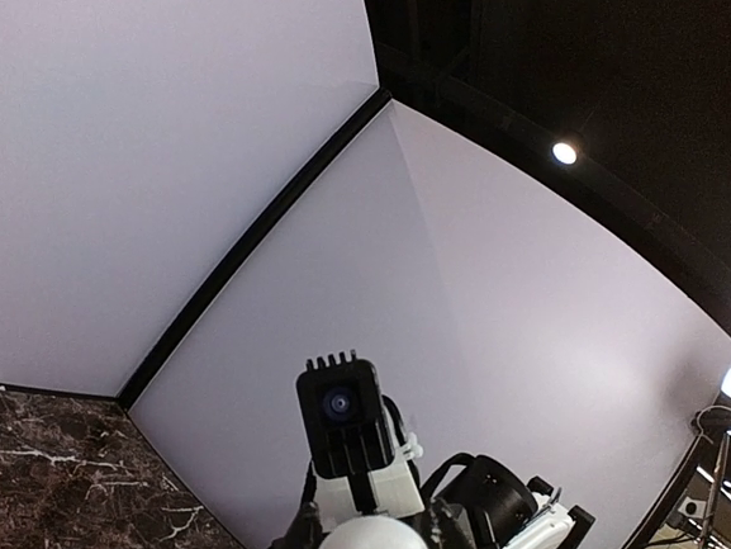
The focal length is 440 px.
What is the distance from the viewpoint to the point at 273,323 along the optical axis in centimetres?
88.2

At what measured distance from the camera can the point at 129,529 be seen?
1.632 ft

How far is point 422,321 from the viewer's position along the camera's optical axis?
32.65 inches

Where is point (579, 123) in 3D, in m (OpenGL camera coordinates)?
(1.291, 0.918, -2.310)

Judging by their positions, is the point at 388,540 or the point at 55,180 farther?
the point at 55,180

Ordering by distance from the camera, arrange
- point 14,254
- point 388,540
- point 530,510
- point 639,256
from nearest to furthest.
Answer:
point 388,540 < point 530,510 < point 14,254 < point 639,256

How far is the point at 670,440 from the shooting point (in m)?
0.660

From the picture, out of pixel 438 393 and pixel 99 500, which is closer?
pixel 99 500

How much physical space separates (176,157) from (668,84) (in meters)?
2.180

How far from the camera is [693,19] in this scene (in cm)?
127.2

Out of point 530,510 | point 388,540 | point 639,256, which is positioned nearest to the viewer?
point 388,540

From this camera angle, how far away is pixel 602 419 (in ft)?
2.313

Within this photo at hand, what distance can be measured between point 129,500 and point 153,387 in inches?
14.20

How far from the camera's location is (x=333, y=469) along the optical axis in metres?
0.177

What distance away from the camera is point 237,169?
31.22 inches

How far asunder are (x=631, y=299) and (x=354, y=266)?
22.64 inches

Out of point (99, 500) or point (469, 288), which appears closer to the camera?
point (99, 500)

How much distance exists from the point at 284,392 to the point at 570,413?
1.826ft

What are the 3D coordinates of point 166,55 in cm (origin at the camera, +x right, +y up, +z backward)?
(-27.6, 30.8, -51.2)

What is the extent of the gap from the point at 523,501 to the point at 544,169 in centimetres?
282.4

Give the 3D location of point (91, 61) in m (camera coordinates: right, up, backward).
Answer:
(-0.340, 0.268, -0.424)

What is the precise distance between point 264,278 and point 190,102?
423mm

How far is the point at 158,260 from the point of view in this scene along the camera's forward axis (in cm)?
75.5
